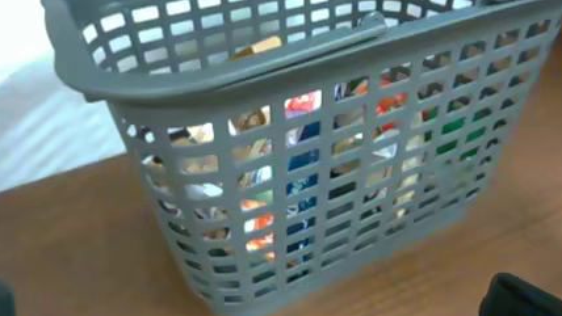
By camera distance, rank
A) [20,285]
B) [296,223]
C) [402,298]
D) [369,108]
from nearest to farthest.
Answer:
[369,108]
[296,223]
[402,298]
[20,285]

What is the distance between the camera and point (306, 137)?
28.9 centimetres

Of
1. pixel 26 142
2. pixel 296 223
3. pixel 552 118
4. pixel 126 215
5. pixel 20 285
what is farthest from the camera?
pixel 552 118

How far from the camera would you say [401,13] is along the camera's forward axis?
21.66 inches

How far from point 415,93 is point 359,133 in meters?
0.050

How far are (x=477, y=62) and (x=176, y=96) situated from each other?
9.26 inches

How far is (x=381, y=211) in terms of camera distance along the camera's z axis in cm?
39.2

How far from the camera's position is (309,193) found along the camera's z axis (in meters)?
0.318

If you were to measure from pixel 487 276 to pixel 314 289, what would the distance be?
0.578ft

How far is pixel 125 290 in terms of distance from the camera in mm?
444

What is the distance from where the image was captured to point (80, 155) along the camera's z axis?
626 millimetres

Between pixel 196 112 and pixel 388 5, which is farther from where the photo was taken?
pixel 388 5

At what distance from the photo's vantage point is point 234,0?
0.491 m

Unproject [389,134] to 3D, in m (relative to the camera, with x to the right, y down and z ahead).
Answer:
(0.083, -0.018, 0.331)

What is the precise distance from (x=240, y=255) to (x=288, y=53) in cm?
16.9

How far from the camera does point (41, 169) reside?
607mm

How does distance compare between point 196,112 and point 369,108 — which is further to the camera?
point 369,108

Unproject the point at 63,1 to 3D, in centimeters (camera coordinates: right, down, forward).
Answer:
(-17.9, -12.8, 34.1)

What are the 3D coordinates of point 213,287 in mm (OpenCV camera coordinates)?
(-57, 109, 356)

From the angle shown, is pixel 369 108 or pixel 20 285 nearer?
pixel 369 108

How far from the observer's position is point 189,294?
435 mm

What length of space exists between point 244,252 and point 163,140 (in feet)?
0.402

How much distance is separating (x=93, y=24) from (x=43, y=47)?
171 millimetres
